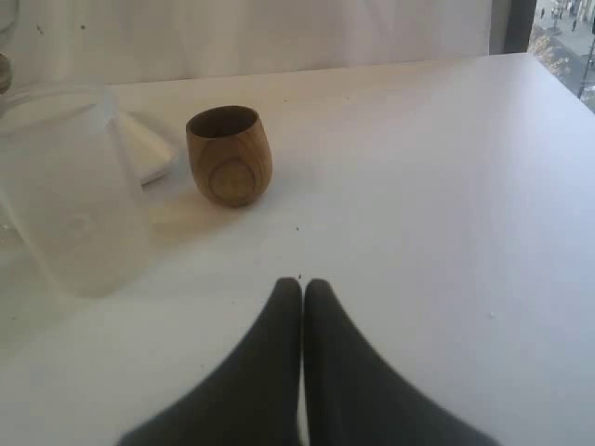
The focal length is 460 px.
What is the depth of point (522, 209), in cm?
41.4
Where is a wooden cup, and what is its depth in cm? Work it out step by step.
Position in the image: (230, 158)
Edges: (223, 106), (237, 207)
Apparent size = sqrt((237 - 223)^2 + (207 - 106)^2) = 102 px
Physical size ≈ 10.3 cm
Distance from the camera = focal length * physical size / apparent size = 460 * 10.3 / 102 = 46.5 cm
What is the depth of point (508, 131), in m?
0.533
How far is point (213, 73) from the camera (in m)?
0.795
